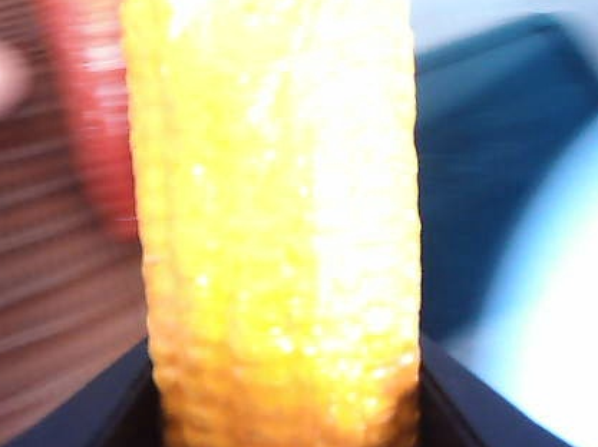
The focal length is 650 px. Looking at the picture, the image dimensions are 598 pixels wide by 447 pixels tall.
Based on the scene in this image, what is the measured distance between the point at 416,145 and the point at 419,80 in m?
0.048

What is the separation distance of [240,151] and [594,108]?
0.419 metres

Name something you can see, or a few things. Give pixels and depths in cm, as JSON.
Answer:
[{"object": "corn", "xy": [276, 188], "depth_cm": 8.2}]

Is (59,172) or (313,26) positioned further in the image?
(59,172)

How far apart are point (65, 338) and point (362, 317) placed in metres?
0.245

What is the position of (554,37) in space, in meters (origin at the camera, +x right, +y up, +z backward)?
(0.179, 0.131, -0.456)

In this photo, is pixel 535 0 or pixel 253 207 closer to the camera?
pixel 253 207

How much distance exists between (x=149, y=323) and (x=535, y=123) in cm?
37.6

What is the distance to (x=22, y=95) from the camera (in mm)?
336

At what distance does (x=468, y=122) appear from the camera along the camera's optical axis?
40.7 cm

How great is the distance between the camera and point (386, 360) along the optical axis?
0.090m

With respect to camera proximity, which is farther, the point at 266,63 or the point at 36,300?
the point at 36,300

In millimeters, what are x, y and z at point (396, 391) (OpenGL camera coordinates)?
(13, -23, -92)

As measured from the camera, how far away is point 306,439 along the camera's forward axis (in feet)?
0.277

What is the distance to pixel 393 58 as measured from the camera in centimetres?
8.9

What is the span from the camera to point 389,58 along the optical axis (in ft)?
0.289

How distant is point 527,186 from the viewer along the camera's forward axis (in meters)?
0.400

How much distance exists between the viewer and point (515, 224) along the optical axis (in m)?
0.387
